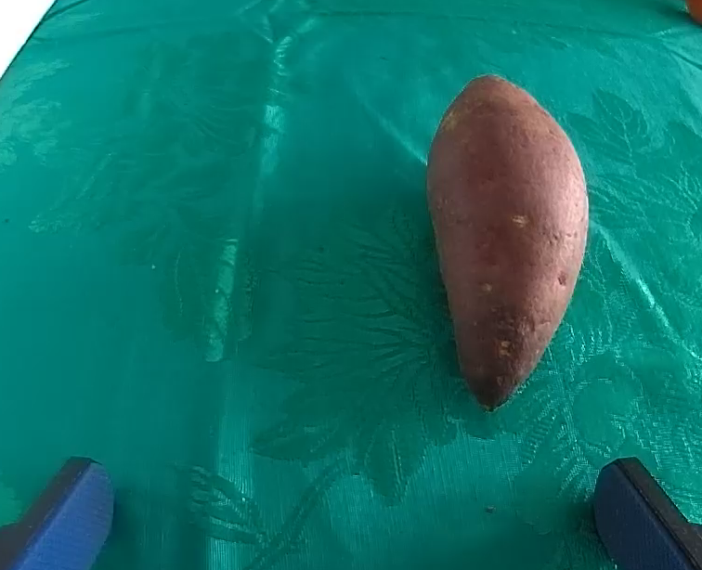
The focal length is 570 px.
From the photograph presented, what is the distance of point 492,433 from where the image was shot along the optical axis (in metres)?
0.12

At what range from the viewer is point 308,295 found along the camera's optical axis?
14.1 cm

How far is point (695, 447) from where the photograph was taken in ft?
0.37

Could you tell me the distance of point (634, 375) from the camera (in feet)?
0.41

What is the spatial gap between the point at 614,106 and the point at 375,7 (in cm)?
11.5

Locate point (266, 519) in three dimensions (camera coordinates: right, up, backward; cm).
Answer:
(-1.7, -4.7, -10.7)

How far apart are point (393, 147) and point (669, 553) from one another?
13.8 cm

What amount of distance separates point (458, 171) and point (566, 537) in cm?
8.2

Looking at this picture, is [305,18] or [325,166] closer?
[325,166]

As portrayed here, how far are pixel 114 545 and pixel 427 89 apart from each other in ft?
0.57

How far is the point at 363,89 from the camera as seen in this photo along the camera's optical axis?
7.72 inches

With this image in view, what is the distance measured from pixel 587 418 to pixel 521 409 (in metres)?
0.02

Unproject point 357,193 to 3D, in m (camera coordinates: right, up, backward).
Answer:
(0.002, 0.026, -0.163)

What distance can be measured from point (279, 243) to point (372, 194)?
32 mm

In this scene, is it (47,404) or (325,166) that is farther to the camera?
(325,166)

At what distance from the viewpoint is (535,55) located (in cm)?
21.6

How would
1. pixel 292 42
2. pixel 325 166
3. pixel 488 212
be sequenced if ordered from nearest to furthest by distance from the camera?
pixel 488 212 → pixel 325 166 → pixel 292 42

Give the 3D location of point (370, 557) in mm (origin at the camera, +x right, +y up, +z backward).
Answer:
(4, -53, -102)

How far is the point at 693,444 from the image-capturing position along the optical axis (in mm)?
114

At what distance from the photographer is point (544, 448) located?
0.12 metres

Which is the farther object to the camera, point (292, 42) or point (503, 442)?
point (292, 42)

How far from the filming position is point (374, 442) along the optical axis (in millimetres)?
118

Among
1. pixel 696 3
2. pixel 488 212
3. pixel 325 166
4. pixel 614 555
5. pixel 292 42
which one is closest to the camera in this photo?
pixel 614 555
